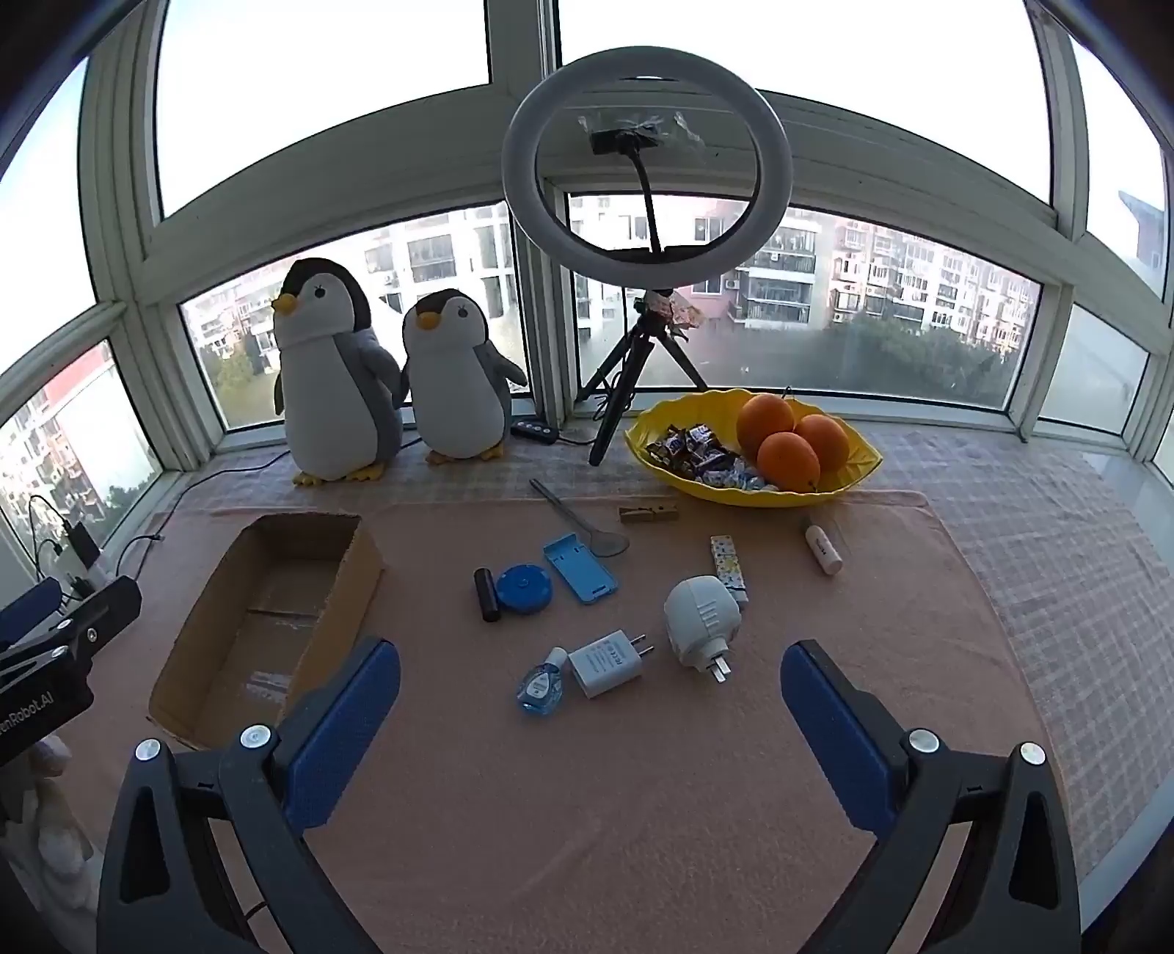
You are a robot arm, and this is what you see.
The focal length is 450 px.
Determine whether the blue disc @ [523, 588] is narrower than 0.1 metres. yes
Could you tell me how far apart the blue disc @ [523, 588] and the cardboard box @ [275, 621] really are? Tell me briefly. Close to 0.270 metres.
